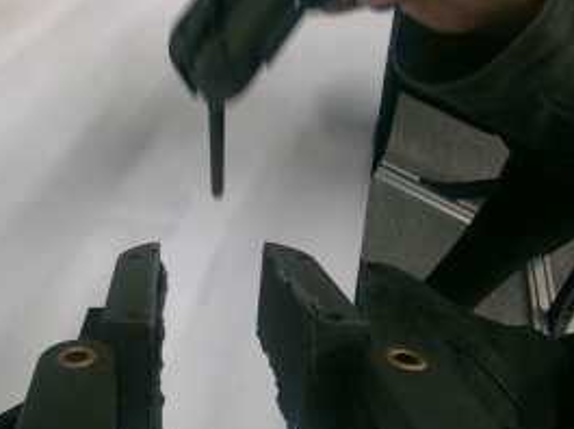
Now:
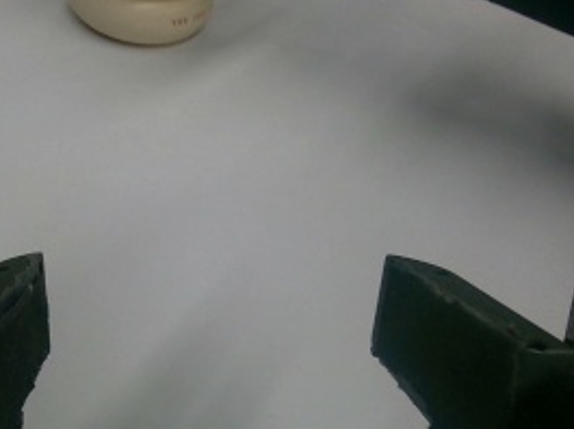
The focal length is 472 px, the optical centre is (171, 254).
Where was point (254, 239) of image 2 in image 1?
[50, 228]
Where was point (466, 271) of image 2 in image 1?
[268, 226]
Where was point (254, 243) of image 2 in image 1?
[51, 233]
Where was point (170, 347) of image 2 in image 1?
out of view
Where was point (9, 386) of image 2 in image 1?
on the gripper
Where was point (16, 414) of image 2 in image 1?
on the gripper
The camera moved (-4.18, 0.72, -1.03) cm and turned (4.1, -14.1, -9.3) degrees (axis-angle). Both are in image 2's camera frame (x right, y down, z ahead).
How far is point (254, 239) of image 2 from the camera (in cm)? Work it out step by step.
Same point in image 1: (50, 228)
Lens distortion: small
Without the rotation = (50, 228) rotated by (-4.1, 14.1, 9.3) degrees = (171, 253)
Parallax in x = 171 - 254 = -83 px
Pixels from centre = 171 - 171 = 0 px
Depth = (focal length * move right - pixels from centre * move ahead) / parallax = (472 * (-4.18) - 0 * (-1.03)) / (-83) = (-1972.96 - 0) / (-83) = -1972.96 / (-83) = 23.8 cm
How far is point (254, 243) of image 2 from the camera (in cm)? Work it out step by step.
Same point in image 1: (51, 233)
Lens distortion: small
Without the rotation = (51, 233) rotated by (-4.1, 14.1, 9.3) degrees = (171, 258)
Parallax in x = 171 - 254 = -83 px
Pixels from centre = 171 - 171 = 0 px
Depth = (focal length * move right - pixels from centre * move ahead) / parallax = (472 * (-4.18) - 0 * (-1.03)) / (-83) = (-1972.96 - 0) / (-83) = -1972.96 / (-83) = 23.8 cm
